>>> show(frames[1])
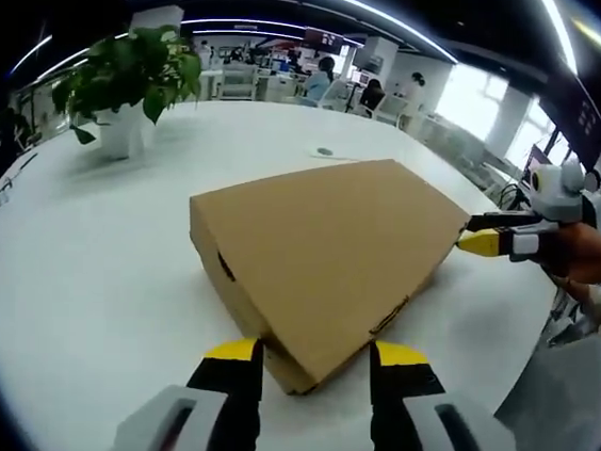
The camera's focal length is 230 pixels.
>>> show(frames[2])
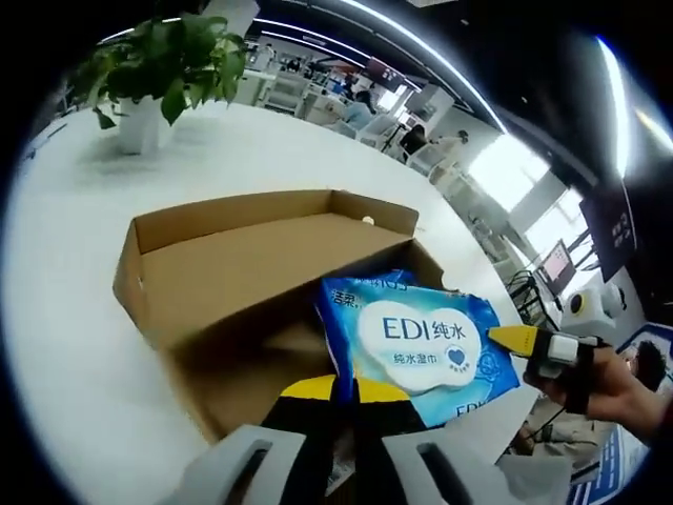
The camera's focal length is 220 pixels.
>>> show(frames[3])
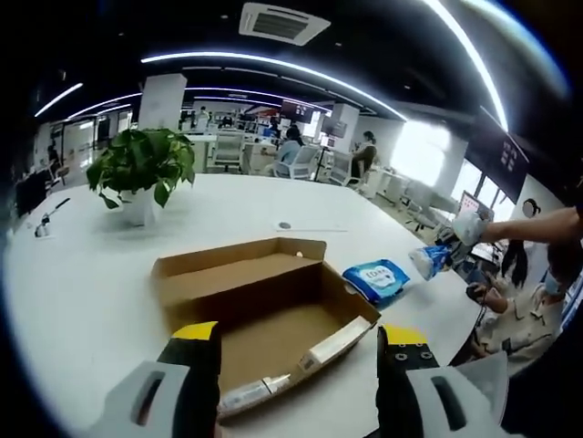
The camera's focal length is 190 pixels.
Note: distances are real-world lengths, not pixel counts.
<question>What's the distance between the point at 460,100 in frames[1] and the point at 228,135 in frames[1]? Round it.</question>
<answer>My estimate is 501 cm.</answer>
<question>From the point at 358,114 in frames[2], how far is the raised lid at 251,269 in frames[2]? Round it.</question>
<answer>259 cm</answer>
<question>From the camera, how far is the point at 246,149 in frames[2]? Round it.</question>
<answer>Around 40 cm.</answer>
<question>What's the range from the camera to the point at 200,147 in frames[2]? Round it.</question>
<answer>I'd say 33 cm.</answer>
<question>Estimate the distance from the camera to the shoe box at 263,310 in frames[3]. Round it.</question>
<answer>Around 33 cm.</answer>
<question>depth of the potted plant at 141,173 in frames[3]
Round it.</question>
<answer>Estimated at 33 cm.</answer>
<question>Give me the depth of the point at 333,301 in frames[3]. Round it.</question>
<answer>Depth: 35 cm.</answer>
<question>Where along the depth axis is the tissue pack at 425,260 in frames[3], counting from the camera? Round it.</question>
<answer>40 cm or so.</answer>
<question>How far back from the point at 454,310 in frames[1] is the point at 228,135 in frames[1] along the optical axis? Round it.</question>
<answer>Around 28 cm, I think.</answer>
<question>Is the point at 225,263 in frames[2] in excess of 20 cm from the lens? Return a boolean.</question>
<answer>False</answer>
